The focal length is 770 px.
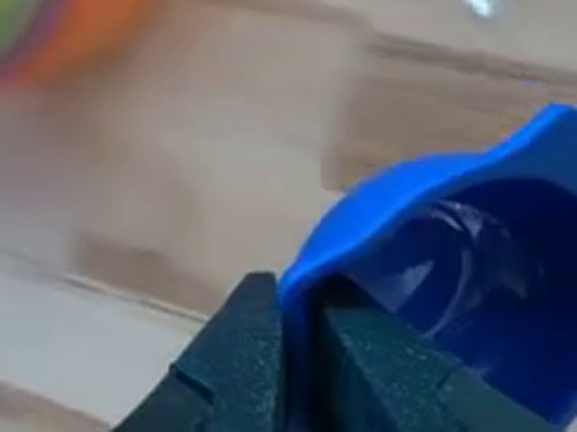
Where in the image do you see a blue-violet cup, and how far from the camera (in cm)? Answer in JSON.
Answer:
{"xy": [490, 267], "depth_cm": 13.0}

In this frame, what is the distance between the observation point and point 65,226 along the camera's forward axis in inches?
8.42

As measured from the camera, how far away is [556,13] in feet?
0.566

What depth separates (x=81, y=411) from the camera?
0.757 ft

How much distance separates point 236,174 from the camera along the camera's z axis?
0.199 meters

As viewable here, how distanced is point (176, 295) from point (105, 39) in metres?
0.072

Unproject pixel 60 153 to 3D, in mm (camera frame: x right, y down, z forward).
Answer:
(-63, -17, 207)

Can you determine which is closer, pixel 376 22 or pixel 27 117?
pixel 376 22

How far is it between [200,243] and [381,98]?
0.200ft

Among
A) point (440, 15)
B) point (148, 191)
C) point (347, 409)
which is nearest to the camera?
point (347, 409)

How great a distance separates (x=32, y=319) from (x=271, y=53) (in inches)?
4.23

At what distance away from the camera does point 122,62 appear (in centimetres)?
19.6

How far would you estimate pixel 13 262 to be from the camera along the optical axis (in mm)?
221

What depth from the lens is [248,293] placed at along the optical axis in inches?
3.86

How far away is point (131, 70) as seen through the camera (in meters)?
0.196

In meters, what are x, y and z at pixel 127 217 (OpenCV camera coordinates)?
(-0.044, 0.000, 0.209)

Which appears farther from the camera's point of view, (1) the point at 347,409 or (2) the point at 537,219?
(2) the point at 537,219

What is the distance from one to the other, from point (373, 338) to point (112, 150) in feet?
0.445
